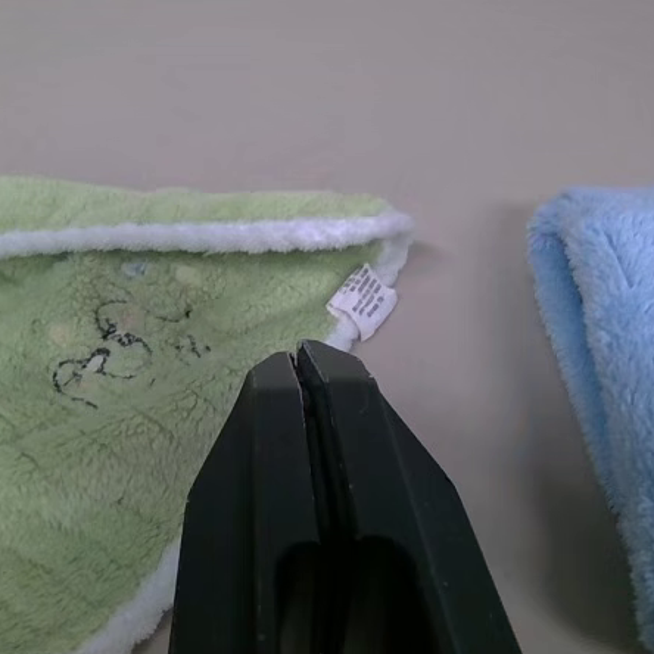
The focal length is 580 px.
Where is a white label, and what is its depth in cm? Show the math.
Position in the image: (363, 301)
Endpoints: (343, 283), (384, 319)
Size in pixels = sqrt((384 - 343)**2 + (319 - 283)**2) = 55 px
Actual size ~ 1.7 cm
Distance = focal length * actual size / size in pixels = 580 * 1.7 / 55 = 17.9 cm
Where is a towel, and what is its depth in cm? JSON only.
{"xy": [16, 355], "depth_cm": 18.2}
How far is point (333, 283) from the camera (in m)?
0.19
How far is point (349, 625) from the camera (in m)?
0.06
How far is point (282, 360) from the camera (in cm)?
9.0
